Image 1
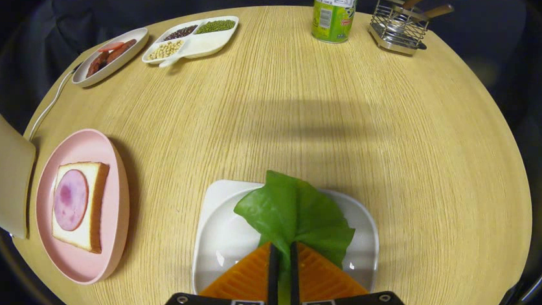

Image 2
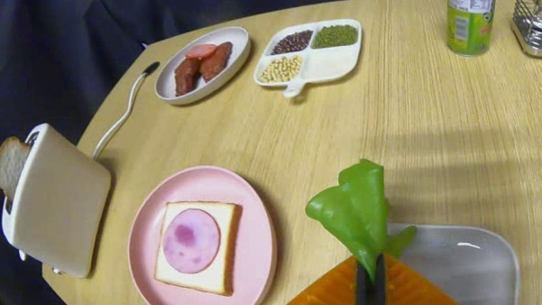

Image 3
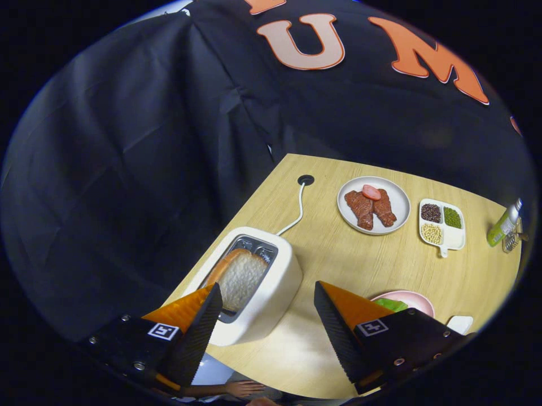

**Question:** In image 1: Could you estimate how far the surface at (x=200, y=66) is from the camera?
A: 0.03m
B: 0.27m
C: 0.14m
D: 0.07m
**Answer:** B

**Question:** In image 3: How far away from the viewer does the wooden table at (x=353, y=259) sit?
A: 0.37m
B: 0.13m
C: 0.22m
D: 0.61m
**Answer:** A

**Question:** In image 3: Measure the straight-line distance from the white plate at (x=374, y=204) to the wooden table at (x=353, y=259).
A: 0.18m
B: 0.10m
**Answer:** A

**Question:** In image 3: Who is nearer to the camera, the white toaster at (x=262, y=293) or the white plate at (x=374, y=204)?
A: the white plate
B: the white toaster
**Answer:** B

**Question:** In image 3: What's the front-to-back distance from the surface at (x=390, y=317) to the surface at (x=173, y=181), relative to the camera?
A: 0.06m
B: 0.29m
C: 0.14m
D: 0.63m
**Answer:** D

